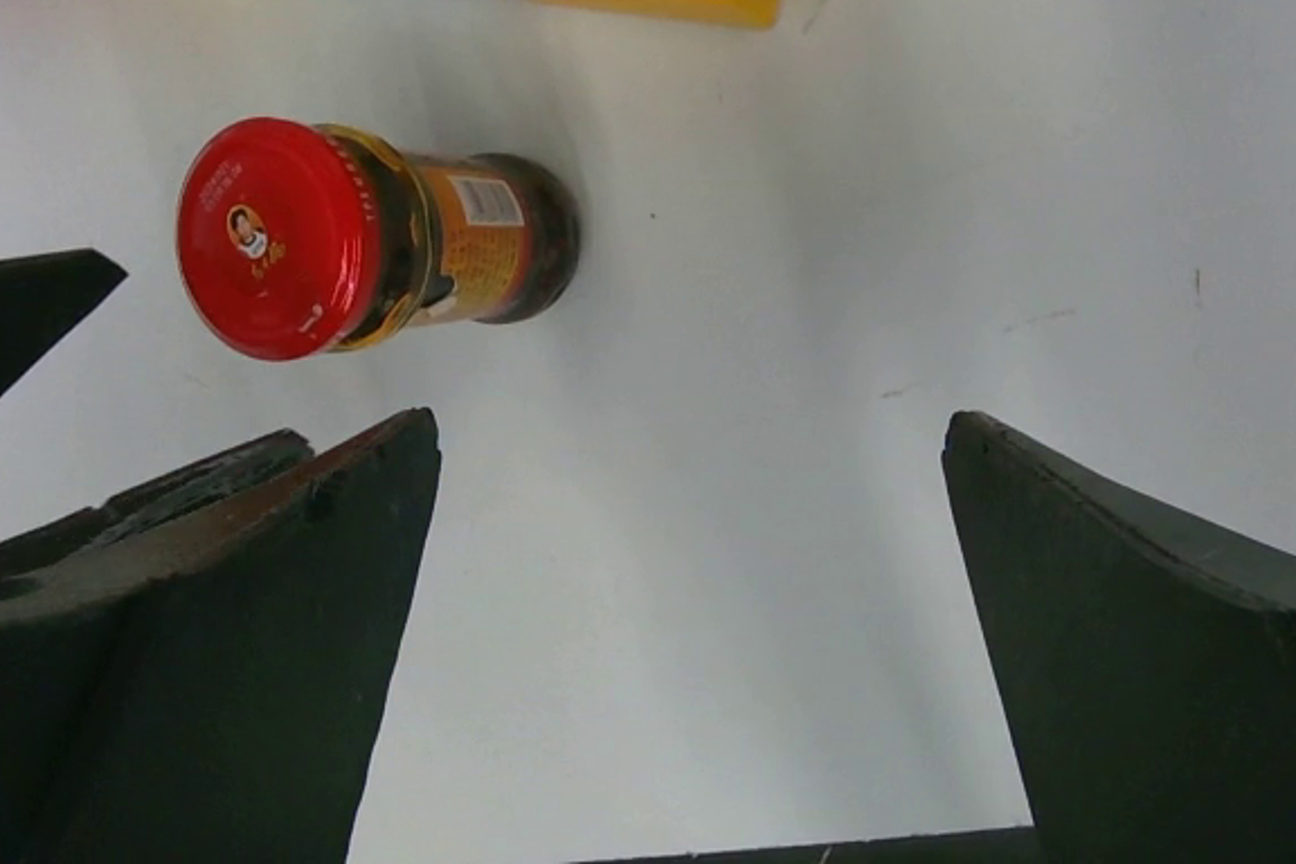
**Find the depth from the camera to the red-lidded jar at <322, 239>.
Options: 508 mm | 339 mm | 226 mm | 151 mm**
226 mm

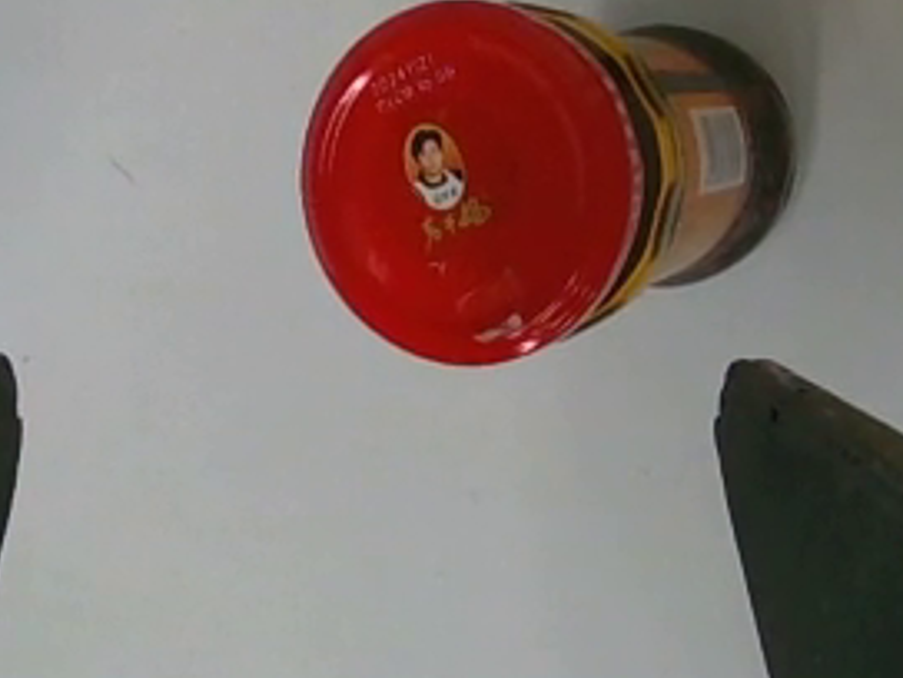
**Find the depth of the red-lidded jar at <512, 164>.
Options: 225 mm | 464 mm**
225 mm

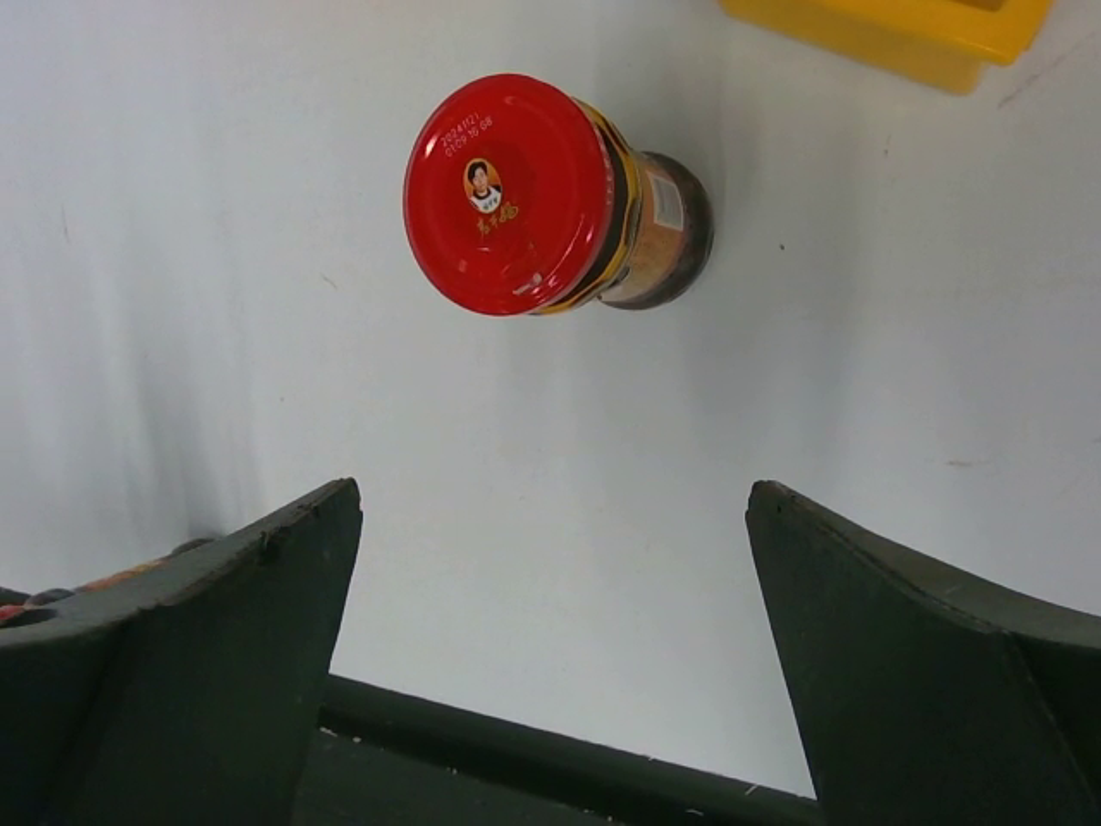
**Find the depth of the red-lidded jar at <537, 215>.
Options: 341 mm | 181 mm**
181 mm

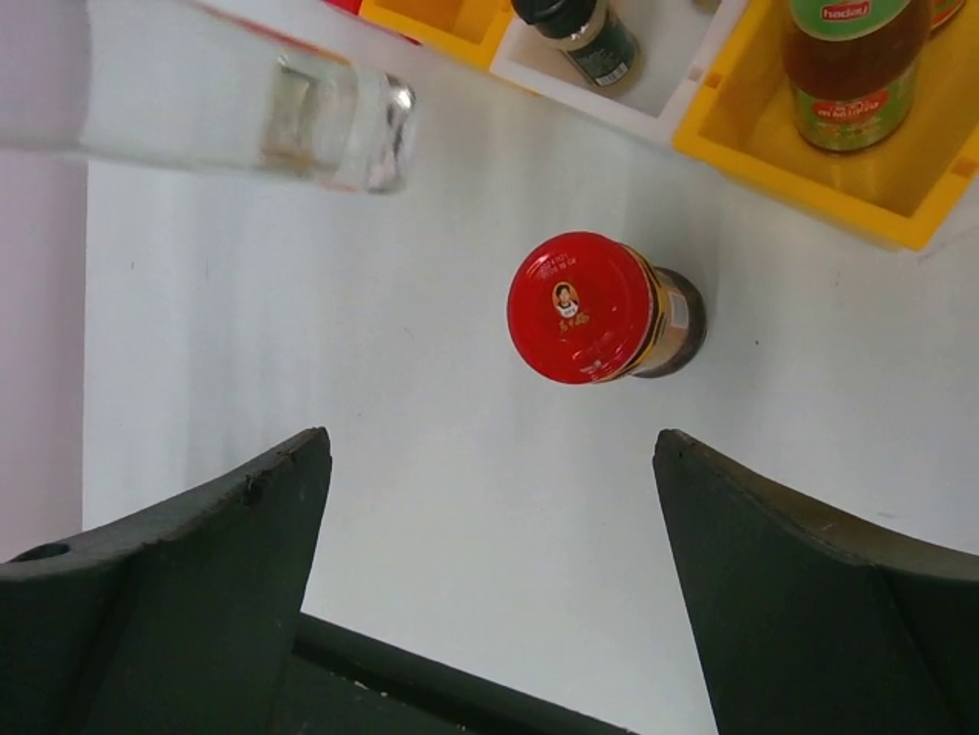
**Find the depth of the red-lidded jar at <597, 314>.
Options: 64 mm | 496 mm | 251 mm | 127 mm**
251 mm

